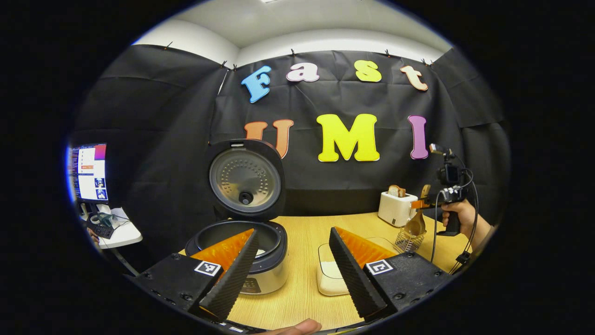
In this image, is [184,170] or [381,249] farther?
[184,170]

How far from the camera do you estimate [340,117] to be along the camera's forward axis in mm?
744

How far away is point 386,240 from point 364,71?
1.043 m

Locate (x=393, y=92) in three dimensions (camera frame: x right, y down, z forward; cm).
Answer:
(59.5, -52.7, 63.8)

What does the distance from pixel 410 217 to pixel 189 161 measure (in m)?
1.232

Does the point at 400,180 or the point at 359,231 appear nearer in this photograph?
the point at 359,231

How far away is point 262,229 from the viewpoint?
0.352 metres

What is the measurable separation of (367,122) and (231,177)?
0.732 m

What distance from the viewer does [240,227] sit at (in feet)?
1.146

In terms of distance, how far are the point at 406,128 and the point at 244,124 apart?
3.280 ft

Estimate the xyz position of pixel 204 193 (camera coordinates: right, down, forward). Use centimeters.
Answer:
(-61.4, 18.5, 82.9)

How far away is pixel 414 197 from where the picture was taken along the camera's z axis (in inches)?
19.39

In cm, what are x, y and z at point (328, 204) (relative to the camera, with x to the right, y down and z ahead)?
(17.9, 23.1, 79.5)

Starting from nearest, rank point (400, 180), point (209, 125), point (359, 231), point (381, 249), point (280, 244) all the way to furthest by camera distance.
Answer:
1. point (381, 249)
2. point (280, 244)
3. point (359, 231)
4. point (400, 180)
5. point (209, 125)

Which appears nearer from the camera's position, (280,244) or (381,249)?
(381,249)

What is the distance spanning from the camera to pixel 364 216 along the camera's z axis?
717mm

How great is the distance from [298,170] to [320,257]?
0.530 m

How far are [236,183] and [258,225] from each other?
0.139 meters

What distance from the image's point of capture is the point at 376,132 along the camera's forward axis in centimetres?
69.7

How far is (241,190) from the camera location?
1.213 feet

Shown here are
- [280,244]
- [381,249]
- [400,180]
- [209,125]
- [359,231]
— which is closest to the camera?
[381,249]

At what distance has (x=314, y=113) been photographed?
2.555 feet

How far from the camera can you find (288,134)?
2.697ft
